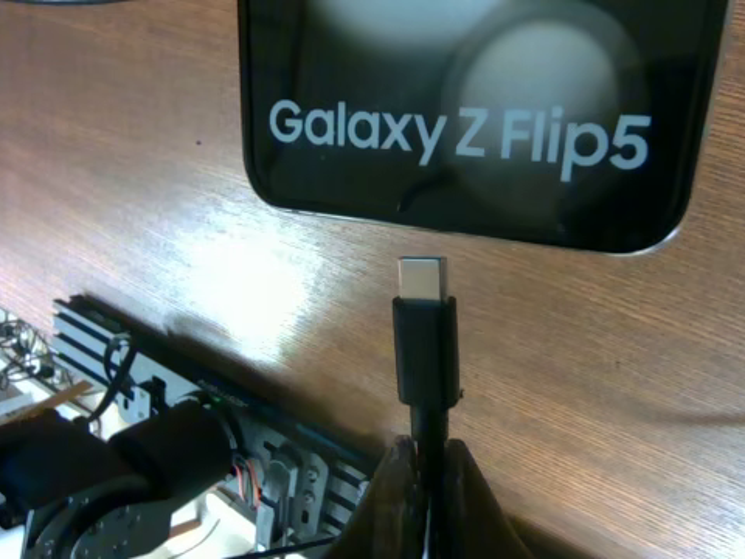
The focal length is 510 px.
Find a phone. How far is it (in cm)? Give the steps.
Position in the image: (477, 117)
Edges: (244, 126), (703, 126)
Apparent span = 703 − 244 = 459 px
Real span ≈ 6.8 cm
Depth = focal length × real span / apparent span = 510 × 6.8 / 459 = 7.6 cm
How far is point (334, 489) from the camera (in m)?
0.328
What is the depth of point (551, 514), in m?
0.295
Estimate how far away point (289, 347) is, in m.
0.353
